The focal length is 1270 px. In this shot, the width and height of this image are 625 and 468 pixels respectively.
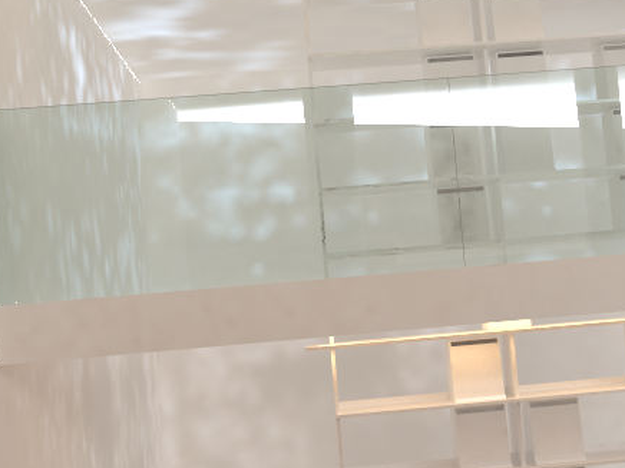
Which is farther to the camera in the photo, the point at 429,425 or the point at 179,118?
the point at 429,425

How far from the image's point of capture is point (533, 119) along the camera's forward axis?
199 inches

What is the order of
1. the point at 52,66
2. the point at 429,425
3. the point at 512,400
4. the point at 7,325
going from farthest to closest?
the point at 429,425 > the point at 52,66 > the point at 512,400 > the point at 7,325

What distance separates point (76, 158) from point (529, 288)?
1839 millimetres

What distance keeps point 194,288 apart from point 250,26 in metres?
4.02

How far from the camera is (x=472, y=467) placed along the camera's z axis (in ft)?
20.0

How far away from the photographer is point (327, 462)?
10166 millimetres

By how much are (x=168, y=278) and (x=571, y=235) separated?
160 centimetres

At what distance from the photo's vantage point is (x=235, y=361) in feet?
33.5

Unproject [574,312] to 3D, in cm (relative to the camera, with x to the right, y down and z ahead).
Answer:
(102, 31, 490)

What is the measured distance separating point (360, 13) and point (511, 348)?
3204 millimetres

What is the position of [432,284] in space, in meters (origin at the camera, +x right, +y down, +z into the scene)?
(0.46, 0.19, 4.90)

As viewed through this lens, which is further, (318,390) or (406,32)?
(318,390)

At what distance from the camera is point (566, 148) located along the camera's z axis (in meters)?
5.05

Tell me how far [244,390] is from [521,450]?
4.38 meters

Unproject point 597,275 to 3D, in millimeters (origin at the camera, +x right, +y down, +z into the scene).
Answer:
(1110, 163, 4908)

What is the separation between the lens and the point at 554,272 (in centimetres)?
491

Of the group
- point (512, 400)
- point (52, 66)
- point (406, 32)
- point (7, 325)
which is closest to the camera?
point (7, 325)

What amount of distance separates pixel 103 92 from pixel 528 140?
403cm

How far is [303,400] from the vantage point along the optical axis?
33.4 feet

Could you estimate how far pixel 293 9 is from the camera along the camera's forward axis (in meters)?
8.26

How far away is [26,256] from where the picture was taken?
197 inches
